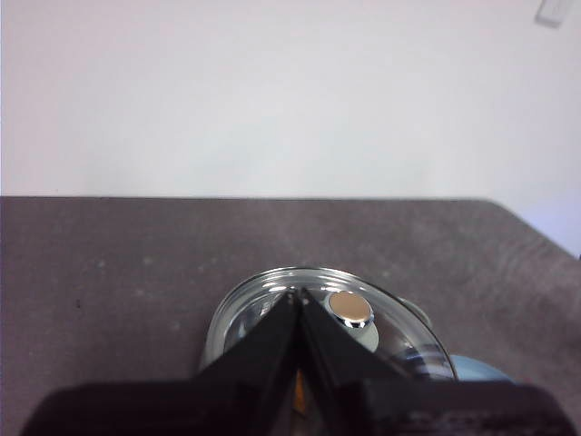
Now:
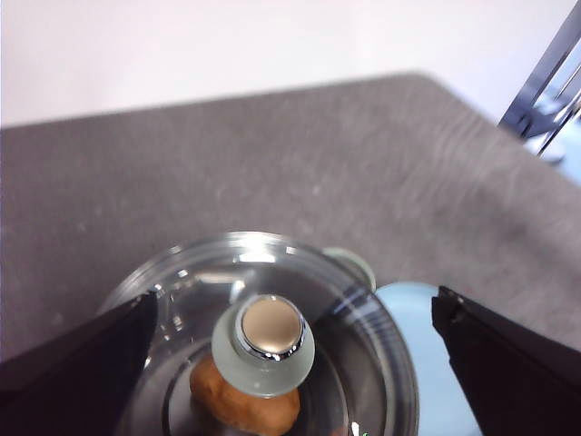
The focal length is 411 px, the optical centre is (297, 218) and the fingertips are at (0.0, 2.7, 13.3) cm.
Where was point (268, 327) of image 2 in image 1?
[347, 308]
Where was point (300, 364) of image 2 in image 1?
[370, 339]
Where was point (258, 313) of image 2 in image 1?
[341, 299]
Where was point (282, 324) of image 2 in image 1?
[358, 308]
